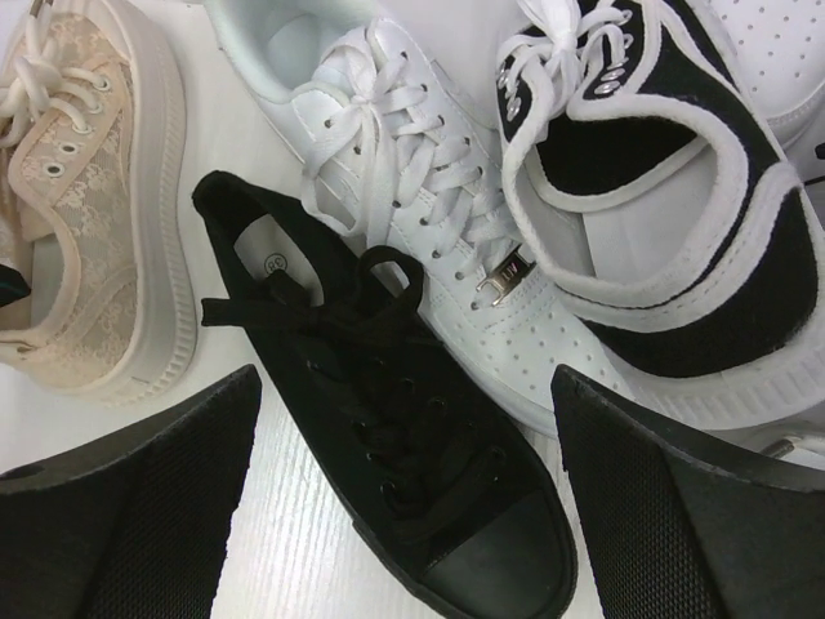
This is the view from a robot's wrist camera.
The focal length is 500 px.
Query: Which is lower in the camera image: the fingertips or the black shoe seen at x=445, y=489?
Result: The black shoe seen at x=445, y=489 is lower in the camera image.
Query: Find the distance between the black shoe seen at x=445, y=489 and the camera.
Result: It's about 21.1 cm away.
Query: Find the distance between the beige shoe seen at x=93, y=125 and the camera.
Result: It's about 25.6 cm away.
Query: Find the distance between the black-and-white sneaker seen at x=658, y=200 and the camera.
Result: It's about 18.6 cm away.
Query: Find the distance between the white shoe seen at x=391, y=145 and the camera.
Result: It's about 18.8 cm away.
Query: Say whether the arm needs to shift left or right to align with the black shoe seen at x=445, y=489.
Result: From what I can see, right.
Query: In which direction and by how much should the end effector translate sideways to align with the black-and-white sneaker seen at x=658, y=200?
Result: 9.5 cm to the right or so.
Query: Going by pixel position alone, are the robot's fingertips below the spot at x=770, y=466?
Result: No.
